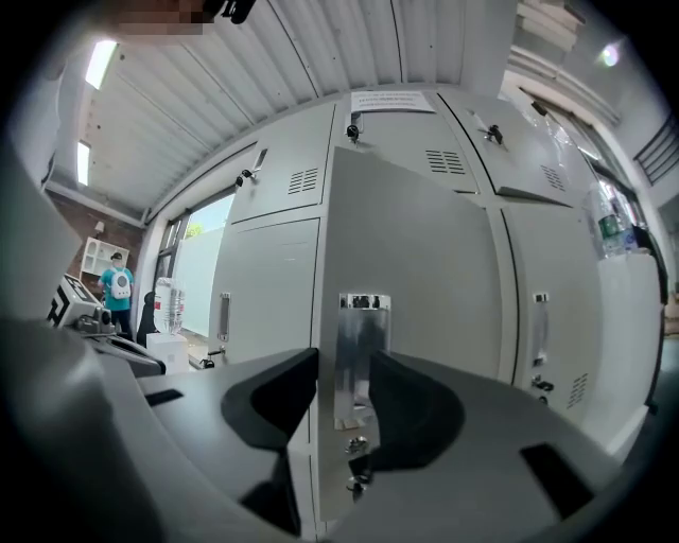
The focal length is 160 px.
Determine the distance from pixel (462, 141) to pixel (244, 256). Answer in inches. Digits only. 21.0
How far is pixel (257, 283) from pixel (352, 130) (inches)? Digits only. 13.9
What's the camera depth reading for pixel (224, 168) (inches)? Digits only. 55.5
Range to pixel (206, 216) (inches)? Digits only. 69.1
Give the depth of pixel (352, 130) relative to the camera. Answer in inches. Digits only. 9.9
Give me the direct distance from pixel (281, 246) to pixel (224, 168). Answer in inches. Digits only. 79.5
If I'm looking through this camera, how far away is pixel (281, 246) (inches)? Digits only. 11.6
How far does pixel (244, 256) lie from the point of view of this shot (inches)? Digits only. 12.6
